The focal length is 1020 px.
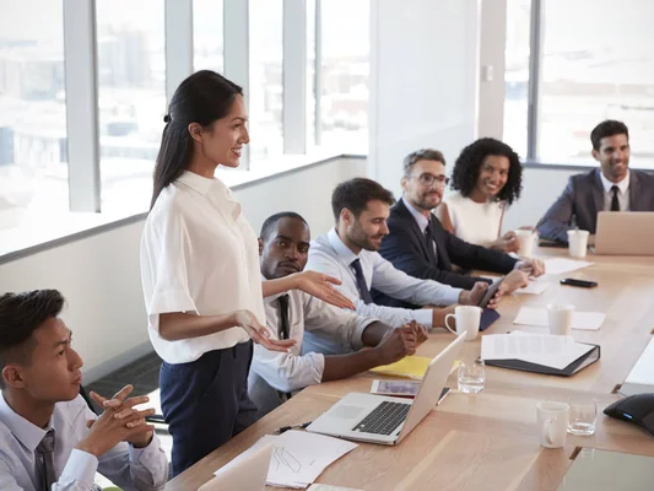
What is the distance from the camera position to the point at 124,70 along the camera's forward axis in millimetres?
6438

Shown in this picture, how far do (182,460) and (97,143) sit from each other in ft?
11.3

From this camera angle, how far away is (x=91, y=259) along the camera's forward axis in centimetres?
546

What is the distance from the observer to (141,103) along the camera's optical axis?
6656mm

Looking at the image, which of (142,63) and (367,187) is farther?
(142,63)

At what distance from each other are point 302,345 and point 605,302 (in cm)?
132

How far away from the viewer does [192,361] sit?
2.70 meters

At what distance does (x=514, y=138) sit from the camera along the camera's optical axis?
349 inches

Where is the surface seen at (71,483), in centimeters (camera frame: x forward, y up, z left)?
(218, -51, 55)

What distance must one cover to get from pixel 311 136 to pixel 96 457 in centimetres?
724

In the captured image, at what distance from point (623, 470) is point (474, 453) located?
0.36m

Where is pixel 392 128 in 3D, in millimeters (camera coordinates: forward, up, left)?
(7824, 900, -500)

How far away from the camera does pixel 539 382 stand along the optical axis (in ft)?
10.2

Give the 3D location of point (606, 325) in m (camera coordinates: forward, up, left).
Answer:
(3.79, -0.30, -1.04)

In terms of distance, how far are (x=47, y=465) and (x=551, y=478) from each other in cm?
117

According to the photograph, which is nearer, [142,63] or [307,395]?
[307,395]

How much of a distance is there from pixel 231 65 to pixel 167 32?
38.2 inches

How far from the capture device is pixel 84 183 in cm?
592

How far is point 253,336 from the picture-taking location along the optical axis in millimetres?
2465

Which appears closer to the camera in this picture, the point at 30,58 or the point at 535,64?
the point at 30,58

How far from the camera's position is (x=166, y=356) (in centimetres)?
273

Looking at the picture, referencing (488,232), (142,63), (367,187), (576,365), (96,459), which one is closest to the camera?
(96,459)

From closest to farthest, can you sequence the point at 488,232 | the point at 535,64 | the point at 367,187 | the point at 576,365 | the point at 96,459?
the point at 96,459 < the point at 576,365 < the point at 367,187 < the point at 488,232 < the point at 535,64
